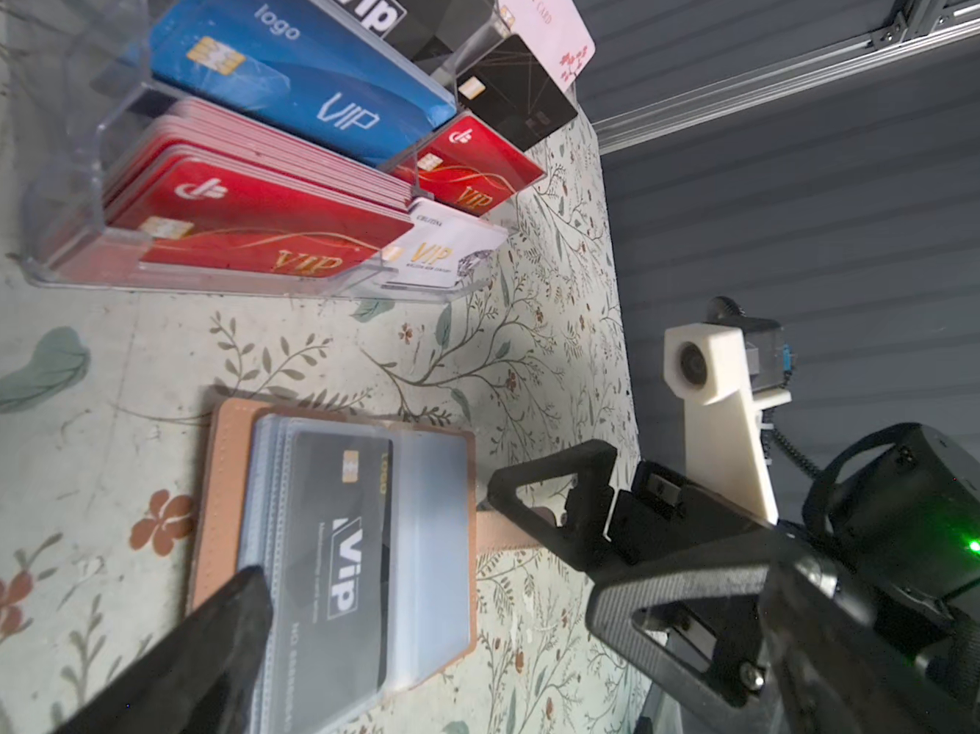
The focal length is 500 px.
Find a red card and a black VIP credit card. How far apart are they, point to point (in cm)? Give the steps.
Red card: at (226, 214), depth ≈ 13.3 cm
Black VIP credit card: at (329, 618), depth ≈ 17.1 cm
Offset across the image ≈ 12.5 cm
Depth offset = 17.1 - 13.3 = 3.8 cm
Distance = √(offset across the image² + depth offset²) = √(12.5² + 3.8²) = 13.1 cm
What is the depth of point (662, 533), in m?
0.246
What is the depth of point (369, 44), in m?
0.139
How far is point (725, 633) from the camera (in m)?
0.179
